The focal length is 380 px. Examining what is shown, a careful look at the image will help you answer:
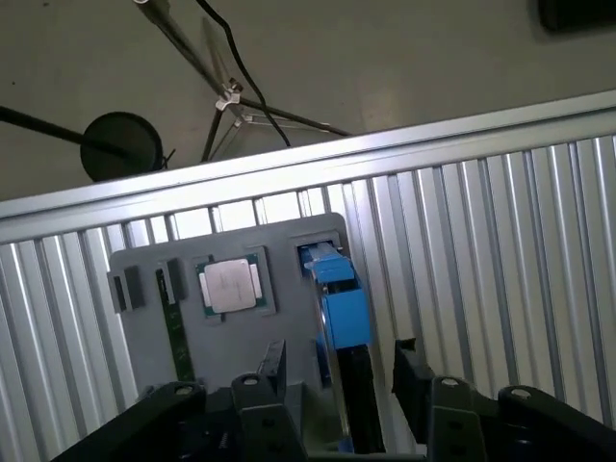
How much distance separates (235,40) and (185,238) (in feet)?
3.157

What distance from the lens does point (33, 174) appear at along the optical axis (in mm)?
1142

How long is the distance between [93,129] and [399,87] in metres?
0.909

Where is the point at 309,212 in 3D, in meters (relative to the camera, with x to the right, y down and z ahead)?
(0.000, -0.018, 0.330)

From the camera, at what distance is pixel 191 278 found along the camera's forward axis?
12.71 inches

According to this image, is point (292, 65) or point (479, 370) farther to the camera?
point (292, 65)

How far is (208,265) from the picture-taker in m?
0.311

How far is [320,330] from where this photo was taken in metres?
0.328

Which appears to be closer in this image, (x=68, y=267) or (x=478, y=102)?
(x=68, y=267)

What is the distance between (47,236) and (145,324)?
118mm

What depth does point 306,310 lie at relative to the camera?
0.327 meters

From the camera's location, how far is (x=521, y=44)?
111.0 cm

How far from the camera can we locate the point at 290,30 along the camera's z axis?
3.593ft

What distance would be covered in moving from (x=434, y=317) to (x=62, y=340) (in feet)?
1.105

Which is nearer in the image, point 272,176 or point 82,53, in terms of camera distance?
point 272,176

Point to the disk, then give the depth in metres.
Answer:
(344, 322), 0.174 metres

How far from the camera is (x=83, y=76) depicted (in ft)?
3.640

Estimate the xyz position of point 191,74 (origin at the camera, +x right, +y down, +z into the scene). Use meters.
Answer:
(-0.351, -0.469, 1.106)
